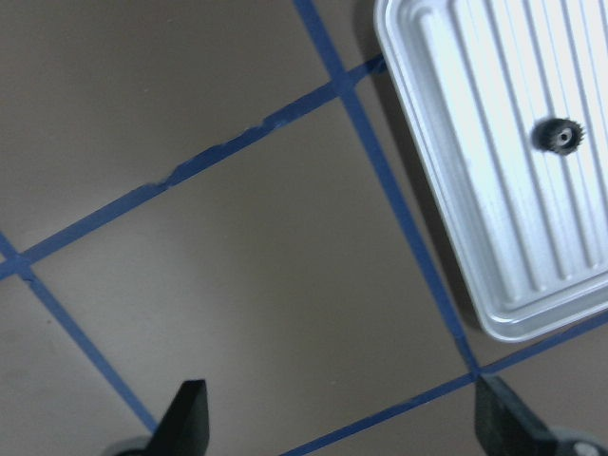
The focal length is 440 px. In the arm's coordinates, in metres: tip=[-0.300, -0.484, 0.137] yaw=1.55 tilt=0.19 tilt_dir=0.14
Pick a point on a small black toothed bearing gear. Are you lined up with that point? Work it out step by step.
Small black toothed bearing gear: at (558, 135)
Spot straight below the gripper: (316, 252)
Error right in the picture ≈ 0.145 m
Error up in the picture ≈ 0.075 m
Picture right, in the arm's axes = (cos(yaw), sin(yaw)) = (cos(1.55), sin(1.55)) = (0.021, 1.000)
Picture up, in the arm's axes = (-sin(yaw), cos(yaw)) = (-1.000, 0.021)
Move = error right × picture right + error up × picture up = 0.145 × (0.021, 1.000) + 0.075 × (-1.000, 0.021) = (-0.072, 0.147) m
Target = tip + move = (-0.300, -0.484) + (-0.072, 0.147) = (-0.372, -0.337) m
Length of the move = √((-0.072)² + 0.147²) = 0.164 m
Lined up (within 0.02 m)? 0.164 ≥ 0.02, so no
